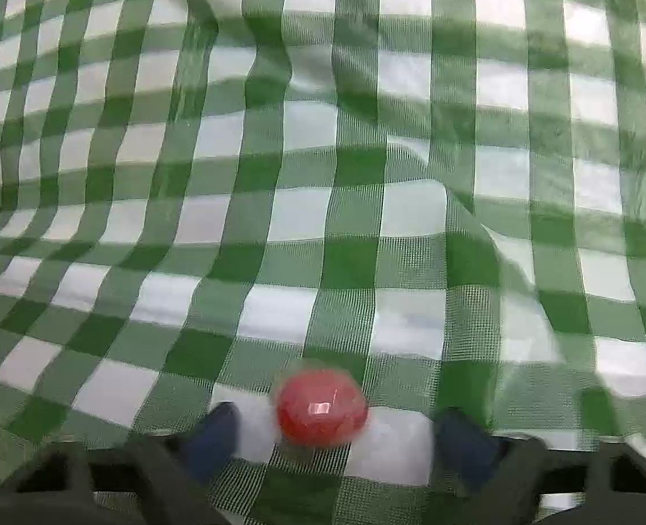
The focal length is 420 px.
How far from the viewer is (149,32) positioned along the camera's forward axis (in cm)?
27.2

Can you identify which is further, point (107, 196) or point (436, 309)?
point (107, 196)

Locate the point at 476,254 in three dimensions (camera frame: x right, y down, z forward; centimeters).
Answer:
(7.1, -0.5, 19.1)

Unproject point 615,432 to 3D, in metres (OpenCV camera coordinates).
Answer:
(0.121, 0.067, 0.135)

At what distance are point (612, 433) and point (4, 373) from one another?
0.287 m

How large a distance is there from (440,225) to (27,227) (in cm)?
30.0

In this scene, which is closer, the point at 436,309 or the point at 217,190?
the point at 436,309

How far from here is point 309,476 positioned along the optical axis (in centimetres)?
13.5

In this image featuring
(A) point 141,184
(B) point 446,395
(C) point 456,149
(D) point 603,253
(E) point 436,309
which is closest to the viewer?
(B) point 446,395

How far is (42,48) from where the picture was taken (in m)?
0.284

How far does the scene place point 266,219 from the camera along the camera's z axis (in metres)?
0.232

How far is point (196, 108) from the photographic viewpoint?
26.7cm

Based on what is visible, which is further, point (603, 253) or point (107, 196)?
point (107, 196)

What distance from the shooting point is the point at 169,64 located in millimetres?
272

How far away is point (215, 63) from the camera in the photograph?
26.7 cm

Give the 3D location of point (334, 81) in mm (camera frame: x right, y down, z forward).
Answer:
(6, -113, 250)

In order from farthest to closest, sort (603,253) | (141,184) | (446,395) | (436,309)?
1. (141,184)
2. (603,253)
3. (436,309)
4. (446,395)

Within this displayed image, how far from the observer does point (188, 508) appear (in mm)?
60

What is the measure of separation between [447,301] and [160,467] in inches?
5.55

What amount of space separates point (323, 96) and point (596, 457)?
0.238 metres

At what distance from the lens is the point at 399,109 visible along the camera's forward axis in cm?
24.3

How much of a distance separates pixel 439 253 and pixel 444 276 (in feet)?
0.043

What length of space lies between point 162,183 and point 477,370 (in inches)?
8.53
